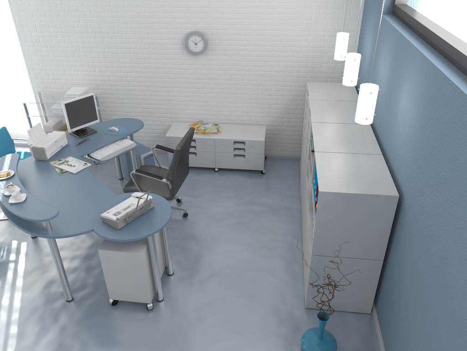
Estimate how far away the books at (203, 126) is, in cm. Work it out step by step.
Edge pixels: (189, 126), (218, 125)
True size ≈ 36.5 cm
Size in pixels = √((218 - 189)² + (126 - 125)²) = 29 px
Focal length ≈ 400 px
Distance from the camera = focal length × true size / size in pixels = 400 × 36.5 / 29 = 503.4 cm
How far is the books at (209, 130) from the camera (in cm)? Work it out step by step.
Edge pixels: (195, 129), (220, 128)
True size ≈ 30.9 cm
Size in pixels = √((220 - 195)² + (129 - 128)²) = 25 px
Distance from the camera = focal length × true size / size in pixels = 400 × 30.9 / 25 = 494.4 cm
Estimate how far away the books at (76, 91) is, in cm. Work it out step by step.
Edge pixels: (65, 94), (88, 88)
True size ≈ 30.5 cm
Size in pixels = √((88 - 65)² + (94 - 88)²) = 24 px
Distance from the camera = focal length × true size / size in pixels = 400 × 30.5 / 24 = 508.3 cm
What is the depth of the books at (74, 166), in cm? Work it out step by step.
Edge pixels: (52, 165), (91, 165)
True size ≈ 36.1 cm
Size in pixels = 91 - 52 = 39 px
Distance from the camera = focal length × true size / size in pixels = 400 × 36.1 / 39 = 370.3 cm
